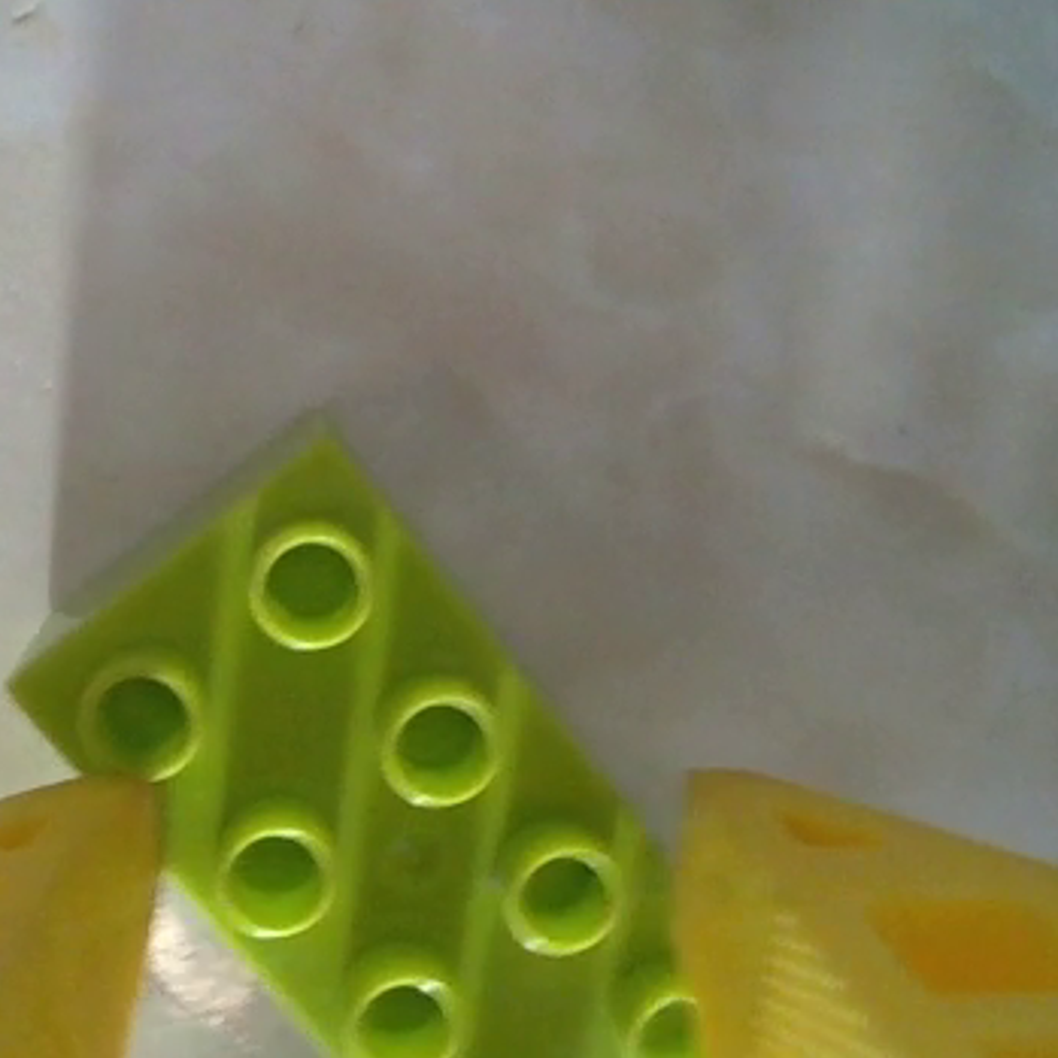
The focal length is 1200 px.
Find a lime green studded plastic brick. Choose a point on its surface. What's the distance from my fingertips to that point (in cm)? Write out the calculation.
Where the fingertips would meet: pixel (411, 830), depth ~ 9.3 cm
Lime green studded plastic brick: pixel (398, 835), depth ~ 9.2 cm
Forward = object depth - fingertip depth = 9.2 - 9.3 = -0.1 cm
Right of the fingertips ~ -0.1 cm
Down from the fingertips ~ 0.0 cm
Total distance = sqrt(forward**2 + right**2 + down**2) = sqrt((-0.1)**2 + (-0.1)**2 + 0.0**2) = 0.1 cm
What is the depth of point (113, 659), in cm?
8.9
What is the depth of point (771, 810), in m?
0.081
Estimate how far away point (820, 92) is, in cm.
11.3
